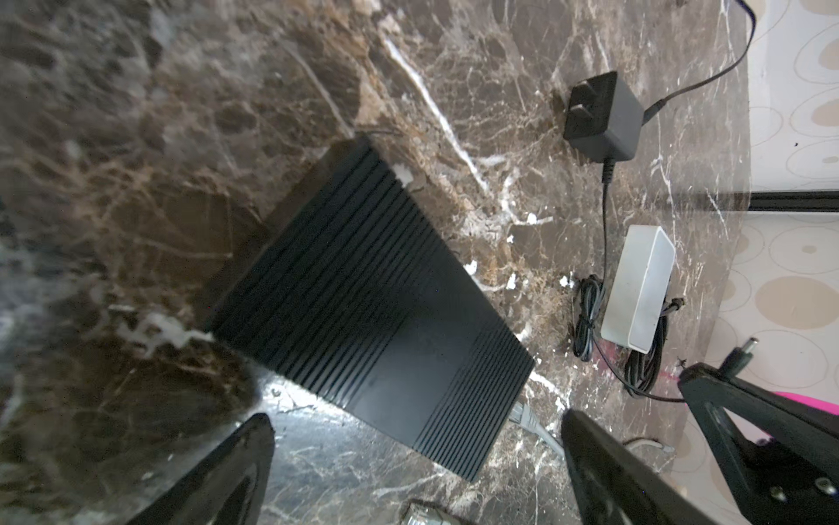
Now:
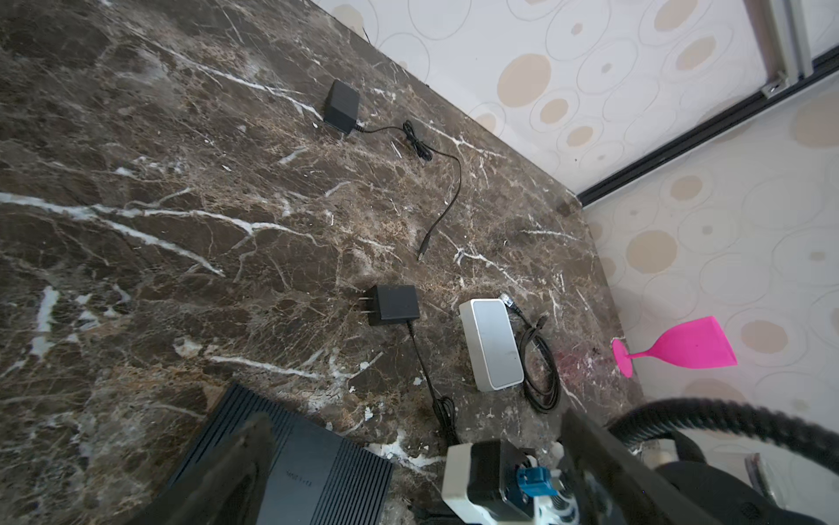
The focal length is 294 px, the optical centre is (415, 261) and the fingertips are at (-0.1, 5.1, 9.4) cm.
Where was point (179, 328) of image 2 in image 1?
out of view
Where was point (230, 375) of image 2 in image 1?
[399, 94]
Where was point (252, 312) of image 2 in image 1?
[456, 18]
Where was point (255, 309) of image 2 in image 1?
[461, 18]
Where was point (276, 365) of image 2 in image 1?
[453, 133]
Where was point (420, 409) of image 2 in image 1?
[552, 315]
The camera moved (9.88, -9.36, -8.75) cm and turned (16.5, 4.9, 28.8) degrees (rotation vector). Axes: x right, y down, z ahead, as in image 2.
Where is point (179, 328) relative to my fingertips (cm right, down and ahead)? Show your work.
In image 1: out of view, so can't triangulate
Estimated depth ≈ 20.9 cm
Right of the camera ≈ -16.8 cm
Down from the camera ≈ 4.4 cm
Offset = (right, down, depth) - fingertips = (-16.8, 4.4, 20.9) - (-0.1, 5.1, 9.4) = (-16.7, -0.7, 11.5) cm
Between the fingers? no
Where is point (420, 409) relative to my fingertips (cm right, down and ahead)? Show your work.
In image 1: (552, 315)
Lens distortion: small
With the camera's turn undone = (552, 315) rotated by (-16.5, -4.9, -28.8) degrees = (561, 330)
Shift in x = 561 - 420 = 141 px
Pixels from centre = 561 - 415 = 146 px
Depth = (focal length * move right - pixels from centre * move ahead) / shift = (294 * 9.88 - 146 * (-8.75)) / 141 = (2904.72 - (-1277.5)) / 141 = 4182.22 / 141 = 29.7 cm
Right of the camera ≈ 0.5 cm
Down from the camera ≈ 13.8 cm
Offset = (right, down, depth) - fingertips = (0.5, 13.8, 29.7) - (-0.1, 5.1, 9.4) = (0.6, 8.7, 20.3) cm
Between the fingers? no
